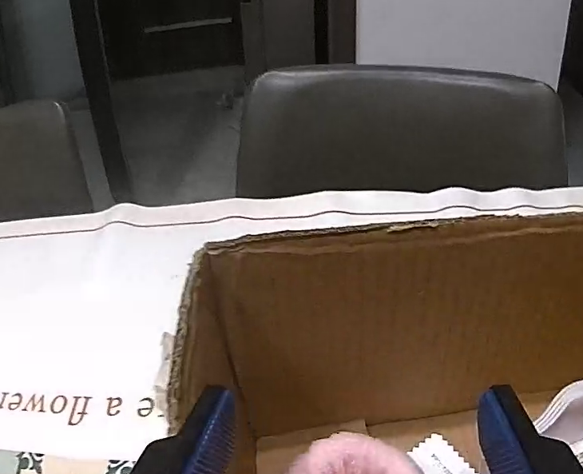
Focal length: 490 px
Operator: Could you check which is nearer to the camera, the point at (x=134, y=33) or the point at (x=235, y=135)?
Robot: The point at (x=235, y=135)
Operator: How far into the scene is the cardboard box seen at (x=419, y=317), counting from the camera?
Robot: About 22.4 cm
Operator: Range to the point at (x=335, y=276)?
Robot: About 20.6 cm
Operator: Find the distance between the point at (x=569, y=430) and the camera.
Robot: About 19.3 cm
Operator: Camera-to-point at (x=229, y=266) range?
Robot: About 20.0 cm
Operator: The point at (x=579, y=229): more than 13 cm from the lens or not? Reply YES or NO.
Robot: YES
